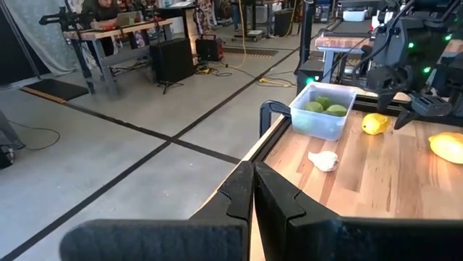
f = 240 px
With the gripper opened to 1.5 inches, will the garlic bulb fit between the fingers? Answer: nope
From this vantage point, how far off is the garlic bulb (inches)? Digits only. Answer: 17.6
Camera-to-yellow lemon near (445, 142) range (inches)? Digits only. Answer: 17.7
